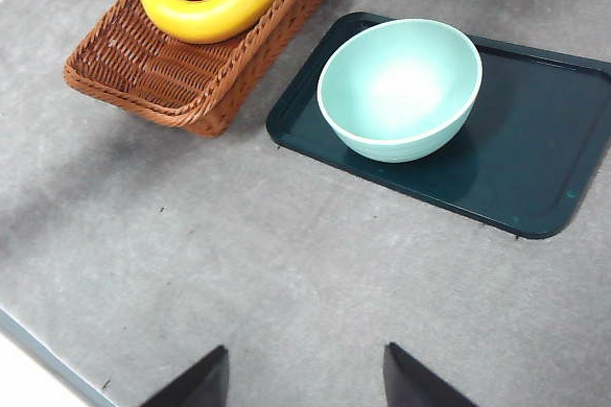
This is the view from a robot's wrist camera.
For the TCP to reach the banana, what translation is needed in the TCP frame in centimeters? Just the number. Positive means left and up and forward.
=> [8.9, 11.3, 41.3]
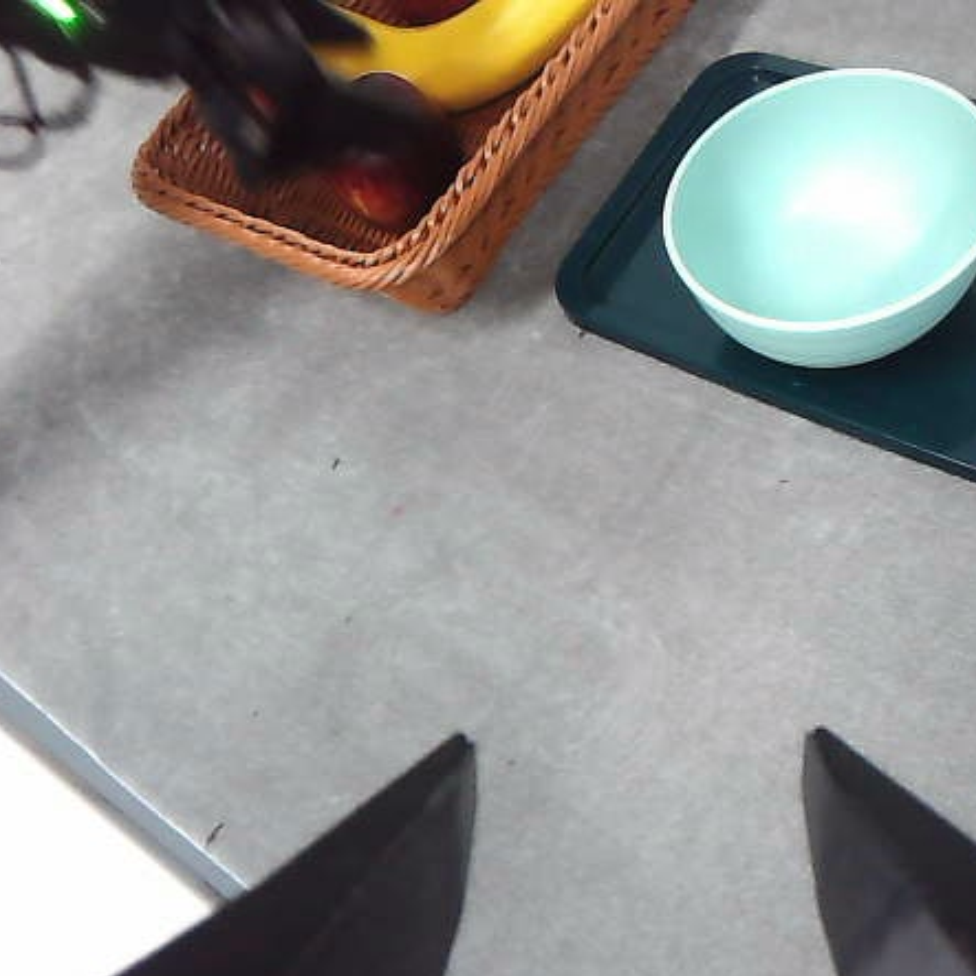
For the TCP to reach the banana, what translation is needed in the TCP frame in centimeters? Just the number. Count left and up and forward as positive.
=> [6.9, 11.1, 41.6]
